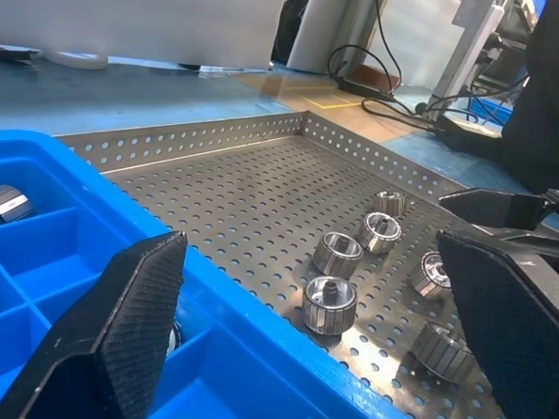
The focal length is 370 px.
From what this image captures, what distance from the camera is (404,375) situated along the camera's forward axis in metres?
0.227

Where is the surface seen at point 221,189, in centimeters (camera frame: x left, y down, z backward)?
(5.7, -2.0, -36.4)

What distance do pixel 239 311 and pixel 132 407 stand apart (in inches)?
3.62

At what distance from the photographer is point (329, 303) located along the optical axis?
23.2 cm

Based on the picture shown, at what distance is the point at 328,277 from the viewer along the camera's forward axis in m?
0.247

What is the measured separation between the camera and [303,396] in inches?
5.66

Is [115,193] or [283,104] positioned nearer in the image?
[115,193]

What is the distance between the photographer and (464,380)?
23.1 centimetres

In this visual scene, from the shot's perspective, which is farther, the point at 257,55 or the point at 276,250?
the point at 257,55

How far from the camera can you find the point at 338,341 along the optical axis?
0.235 m

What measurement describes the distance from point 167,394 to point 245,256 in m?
0.135

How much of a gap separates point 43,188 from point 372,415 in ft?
0.710

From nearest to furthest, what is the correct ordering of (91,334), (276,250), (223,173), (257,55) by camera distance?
(91,334) → (276,250) → (223,173) → (257,55)

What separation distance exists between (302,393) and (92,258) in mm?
141

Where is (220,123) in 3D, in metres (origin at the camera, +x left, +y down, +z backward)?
(0.068, -0.099, -0.424)

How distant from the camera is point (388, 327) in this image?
260 millimetres

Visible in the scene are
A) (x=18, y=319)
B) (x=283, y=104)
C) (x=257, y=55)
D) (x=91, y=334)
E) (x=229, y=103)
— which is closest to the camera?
(x=91, y=334)

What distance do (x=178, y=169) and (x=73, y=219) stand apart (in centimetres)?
17.6

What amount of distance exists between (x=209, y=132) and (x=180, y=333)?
0.284 m

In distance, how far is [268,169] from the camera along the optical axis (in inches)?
17.21

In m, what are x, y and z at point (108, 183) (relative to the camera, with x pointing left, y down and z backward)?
(0.099, -0.015, -0.210)

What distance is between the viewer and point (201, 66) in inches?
29.61
